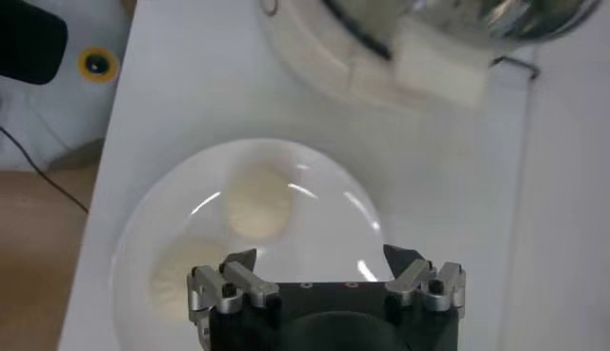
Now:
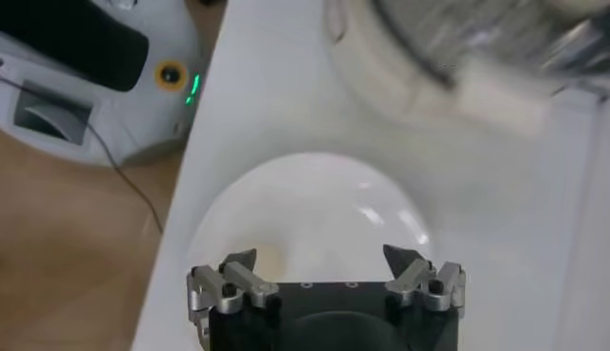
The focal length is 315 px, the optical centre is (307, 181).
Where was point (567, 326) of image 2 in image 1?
[512, 295]
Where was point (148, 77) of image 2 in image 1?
[69, 68]
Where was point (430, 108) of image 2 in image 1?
[370, 83]
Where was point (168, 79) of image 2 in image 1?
[94, 70]
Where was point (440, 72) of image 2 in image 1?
[379, 42]
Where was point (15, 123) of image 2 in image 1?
out of view
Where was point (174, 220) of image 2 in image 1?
[96, 225]
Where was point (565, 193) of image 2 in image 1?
[505, 168]
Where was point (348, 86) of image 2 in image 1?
[287, 67]
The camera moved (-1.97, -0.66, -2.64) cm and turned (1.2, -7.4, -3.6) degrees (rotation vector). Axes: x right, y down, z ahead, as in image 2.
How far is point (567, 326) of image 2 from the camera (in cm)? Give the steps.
Match in image 1: (512, 295)
Lens distortion: small
With the camera's turn undone = (512, 295) rotated by (-1.2, 7.4, 3.6) degrees = (569, 330)
Shift in y = 330 − 326 = 4 px, too small to triangulate
Estimated depth ≈ 47.1 cm
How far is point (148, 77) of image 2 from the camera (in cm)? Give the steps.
Match in image 1: (69, 68)
Lens distortion: small
With the camera's turn undone = (69, 68) rotated by (-1.2, 7.4, 3.6) degrees = (135, 72)
Shift in x = 135 − 148 = -13 px
Pixels from centre = 135 − 307 = -172 px
Depth = (focal length × move right − pixels from centre × move ahead) ÷ shift = (315 × (-1.97) − (-172) × (-2.64)) ÷ (-13) = (-620.55 − 454.08) ÷ (-13) = -1074.63 ÷ (-13) = 82.7 cm
